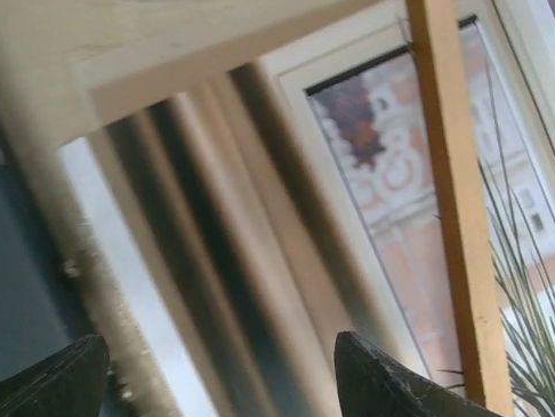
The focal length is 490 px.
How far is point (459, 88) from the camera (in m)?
0.257
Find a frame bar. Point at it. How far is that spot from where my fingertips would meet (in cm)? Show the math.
Where the fingertips would meet: at (221, 342), depth ~ 14.8 cm
Frame bar: at (457, 209), depth ~ 25.9 cm
Forward = object depth - fingertip depth = 25.9 - 14.8 = 11.1 cm
Right of the fingertips ~ 11.9 cm
Down from the fingertips ~ -5.1 cm
Straight-line distance = sqrt(forward**2 + right**2 + down**2) = sqrt(11.1**2 + 11.9**2 + (-5.1)**2) = 17.1 cm
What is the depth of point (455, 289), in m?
0.266
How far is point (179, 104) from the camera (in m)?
0.254
